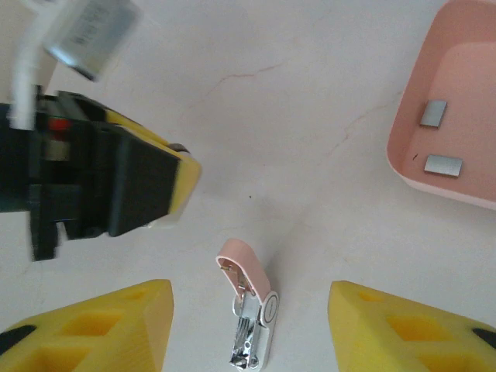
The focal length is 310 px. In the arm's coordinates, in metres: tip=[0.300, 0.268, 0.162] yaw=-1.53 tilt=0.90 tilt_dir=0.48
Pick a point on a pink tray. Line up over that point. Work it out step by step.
Pink tray: pixel (465, 70)
Spot straight below the gripper: (347, 291)
Gap right in the picture ≈ 0.097 m
Gap up in the picture ≈ 0.152 m
Picture right, in the arm's axes = (cos(yaw), sin(yaw)) = (cos(-1.53), sin(-1.53)) = (0.041, -0.999)
Picture up, in the arm's axes = (-sin(yaw), cos(yaw)) = (0.999, 0.041)
Move = gap right * picture right + gap up * picture up = 0.097 * (0.041, -0.999) + 0.152 * (0.999, 0.041) = (0.156, -0.091) m
New position = tip + move = (0.300, 0.268) + (0.156, -0.091) = (0.456, 0.177) m
Distance to move = sqrt(0.156^2 + (-0.091)^2) = 0.181 m
Lined up already (within 0.02 m)? 0.181 >= 0.02, so no
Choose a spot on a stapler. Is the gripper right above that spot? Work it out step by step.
Stapler: pixel (249, 314)
Spot straight below the gripper: (347, 291)
Gap right in the picture ≈ -0.069 m
Gap up in the picture ≈ -0.017 m
Picture right, in the arm's axes = (cos(yaw), sin(yaw)) = (cos(-1.53), sin(-1.53)) = (0.041, -0.999)
Picture up, in the arm's axes = (-sin(yaw), cos(yaw)) = (0.999, 0.041)
Move = gap right * picture right + gap up * picture up = -0.069 * (0.041, -0.999) + (-0.017) * (0.999, 0.041) = (-0.020, 0.068) m
New position = tip + move = (0.300, 0.268) + (-0.020, 0.068) = (0.280, 0.336) m
Distance to move = sqrt((-0.020)^2 + 0.068^2) = 0.071 m
Lined up (within 0.02 m)? 0.071 >= 0.02, so no
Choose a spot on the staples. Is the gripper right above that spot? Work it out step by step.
Staples: pixel (433, 114)
Spot straight below the gripper: (347, 291)
Gap right in the picture ≈ 0.072 m
Gap up in the picture ≈ 0.120 m
Picture right, in the arm's axes = (cos(yaw), sin(yaw)) = (cos(-1.53), sin(-1.53)) = (0.041, -0.999)
Picture up, in the arm's axes = (-sin(yaw), cos(yaw)) = (0.999, 0.041)
Move = gap right * picture right + gap up * picture up = 0.072 * (0.041, -0.999) + 0.120 * (0.999, 0.041) = (0.123, -0.067) m
New position = tip + move = (0.300, 0.268) + (0.123, -0.067) = (0.423, 0.201) m
Distance to move = sqrt(0.123^2 + (-0.067)^2) = 0.140 m
Lined up (within 0.02 m)? 0.140 >= 0.02, so no
